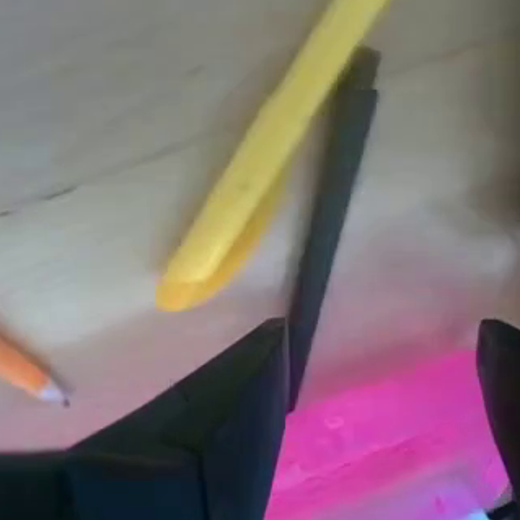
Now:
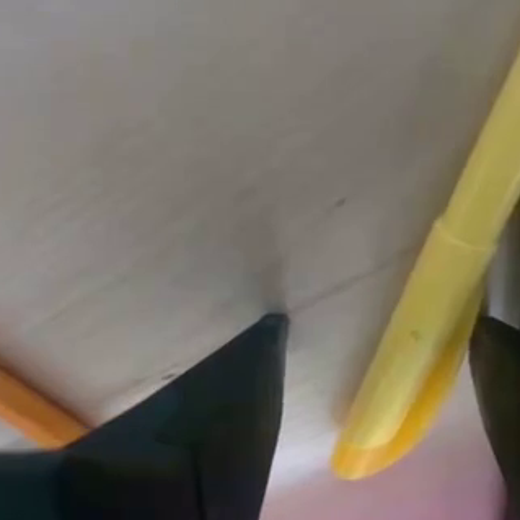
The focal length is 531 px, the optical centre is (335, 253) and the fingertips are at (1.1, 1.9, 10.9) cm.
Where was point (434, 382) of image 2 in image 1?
[244, 231]
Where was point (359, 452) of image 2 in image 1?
[184, 285]
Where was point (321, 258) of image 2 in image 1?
[167, 118]
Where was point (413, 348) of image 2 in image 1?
[238, 198]
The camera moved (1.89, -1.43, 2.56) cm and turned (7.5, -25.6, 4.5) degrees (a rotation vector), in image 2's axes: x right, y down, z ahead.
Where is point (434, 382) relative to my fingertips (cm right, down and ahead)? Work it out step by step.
Match in image 1: (244, 231)
Lens distortion: small
Corrected for the turn = (244, 231) rotated by (-7.5, 25.6, -4.5) degrees = (488, 300)
Shift in y = 300 − 382 = -82 px
Pixels from centre = 300 − 253 = 47 px
Depth = (focal length × move down − pixels from centre × move ahead) ÷ shift = (531 × (-1.43) − 47 × 2.56) ÷ (-82) = (-759.33 − 120.32) ÷ (-82) = -879.65 ÷ (-82) = 10.7 cm
Right of the camera = (x − centre x) × depth ÷ focal length = (434 − 335) × 10.7 ÷ 531 = 2.0 cm
Down from the camera = (y − centre y) × depth ÷ focal length = (382 − 253) × 10.7 ÷ 531 = 2.6 cm
From the fingertips = (right, down, depth) − fingertips = (2.0, 2.6, 10.7) − (1.1, 1.9, 10.9) = (0.9, 0.7, -0.2) cm
Between the fingers? yes
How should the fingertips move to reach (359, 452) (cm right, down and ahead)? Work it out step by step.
Match in image 1: (184, 285)
Lens distortion: small
Corrected for the turn = (184, 285) rotated by (-7.5, 25.6, -4.5) degrees = (431, 358)
Shift in y = 358 − 452 = -94 px
Pixels from centre = 358 − 253 = 105 px
Depth = (focal length × move down − pixels from centre × move ahead) ÷ shift = (531 × (-1.43) − 105 × 2.56) ÷ (-94) = (-759.33 − 268.8) ÷ (-94) = -1028.13 ÷ (-94) = 10.9 cm
Right of the camera = (x − centre x) × depth ÷ focal length = (359 − 335) × 10.9 ÷ 531 = 0.5 cm
Down from the camera = (y − centre y) × depth ÷ focal length = (452 − 253) × 10.9 ÷ 531 = 4.1 cm
From the fingertips = (right, down, depth) − fingertips = (0.5, 4.1, 10.9) − (1.1, 1.9, 10.9) = (-0.6, 2.2, 0.0) cm
Between the fingers? no
